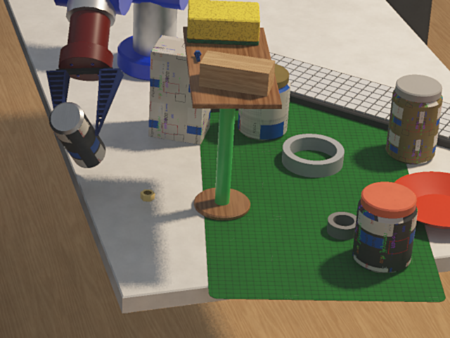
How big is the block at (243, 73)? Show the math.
True size ≈ 10.3 cm
Edge pixels: (200, 67), (273, 78)
Apparent size = √((273 − 200)² + (78 − 67)²) = 74 px
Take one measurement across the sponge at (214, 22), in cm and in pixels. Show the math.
True size ≈ 10.5 cm
Edge pixels: (188, 21), (259, 24)
Apparent size = √((259 − 188)² + (24 − 21)²) = 71 px
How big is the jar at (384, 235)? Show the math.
True size ≈ 12.9 cm
Edge pixels: (380, 272), (390, 182)
Apparent size = √((390 − 380)² + (272 − 182)²) = 91 px
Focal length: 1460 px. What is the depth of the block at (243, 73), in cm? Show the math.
Distance from the camera = focal length × true size ÷ apparent size = 1460 × 10.3 ÷ 74 = 203.2 cm
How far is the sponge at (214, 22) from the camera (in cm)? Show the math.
Distance from the camera = focal length × true size ÷ apparent size = 1460 × 10.5 ÷ 71 = 215.9 cm
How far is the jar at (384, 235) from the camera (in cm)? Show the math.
Distance from the camera = focal length × true size ÷ apparent size = 1460 × 12.9 ÷ 91 = 207.0 cm
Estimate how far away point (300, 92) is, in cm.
251.9
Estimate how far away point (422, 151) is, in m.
2.341
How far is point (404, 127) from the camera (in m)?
2.322
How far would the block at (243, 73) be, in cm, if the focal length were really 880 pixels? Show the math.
Distance from the camera = focal length × true size ÷ apparent size = 880 × 10.3 ÷ 74 = 122.5 cm
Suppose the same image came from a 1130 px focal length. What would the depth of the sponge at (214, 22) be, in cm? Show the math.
Distance from the camera = focal length × true size ÷ apparent size = 1130 × 10.5 ÷ 71 = 167.1 cm
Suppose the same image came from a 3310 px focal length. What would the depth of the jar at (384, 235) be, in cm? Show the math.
Distance from the camera = focal length × true size ÷ apparent size = 3310 × 12.9 ÷ 91 = 469.2 cm
